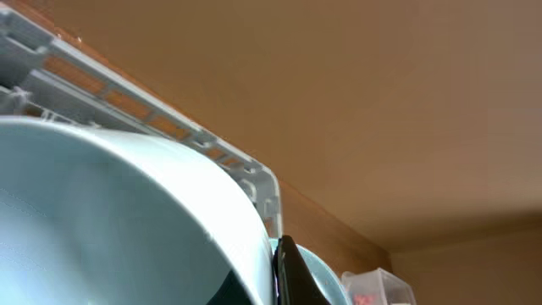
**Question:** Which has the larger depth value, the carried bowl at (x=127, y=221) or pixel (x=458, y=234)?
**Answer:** pixel (x=458, y=234)

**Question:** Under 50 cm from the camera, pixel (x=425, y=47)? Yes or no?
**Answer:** yes

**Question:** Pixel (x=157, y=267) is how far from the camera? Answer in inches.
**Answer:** 4.1 in

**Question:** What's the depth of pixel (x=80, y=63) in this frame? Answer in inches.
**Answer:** 9.7 in

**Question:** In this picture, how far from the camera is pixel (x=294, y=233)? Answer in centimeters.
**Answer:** 61.6 cm

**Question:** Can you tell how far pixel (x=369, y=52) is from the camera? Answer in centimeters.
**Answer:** 38.4 cm

